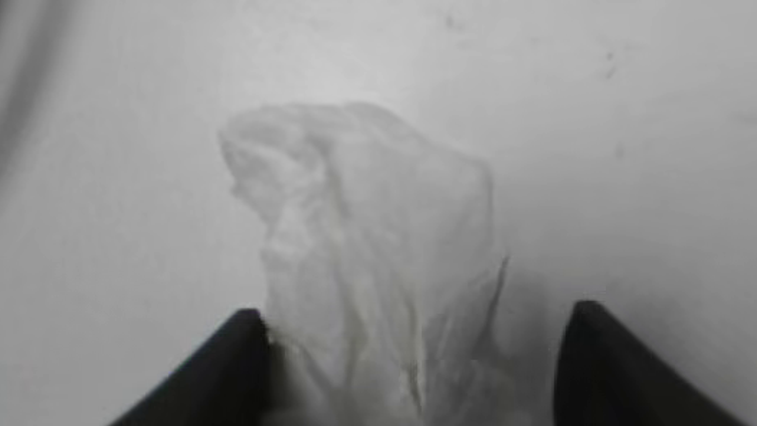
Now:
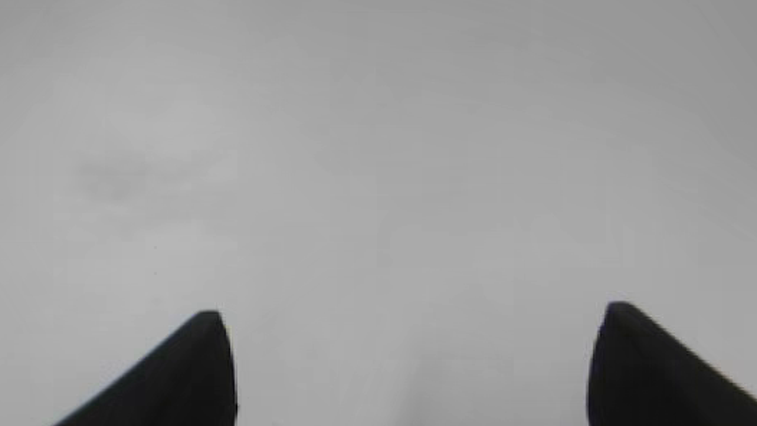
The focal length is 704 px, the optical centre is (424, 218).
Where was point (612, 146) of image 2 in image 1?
out of view
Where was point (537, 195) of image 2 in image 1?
out of view
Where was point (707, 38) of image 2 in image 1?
out of view
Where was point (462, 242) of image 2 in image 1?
out of view
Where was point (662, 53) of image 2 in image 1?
out of view
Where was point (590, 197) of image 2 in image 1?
out of view
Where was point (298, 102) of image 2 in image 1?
out of view
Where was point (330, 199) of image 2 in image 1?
out of view
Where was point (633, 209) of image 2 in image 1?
out of view
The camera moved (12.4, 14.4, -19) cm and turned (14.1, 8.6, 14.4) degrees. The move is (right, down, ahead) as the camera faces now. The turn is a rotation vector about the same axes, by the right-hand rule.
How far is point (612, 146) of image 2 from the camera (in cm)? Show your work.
Same point in image 1: out of view, so can't triangulate
Depth by eye ≈ 31.5 cm
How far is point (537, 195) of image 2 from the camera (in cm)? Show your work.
Same point in image 1: out of view, so can't triangulate
Depth by eye ≈ 30.7 cm
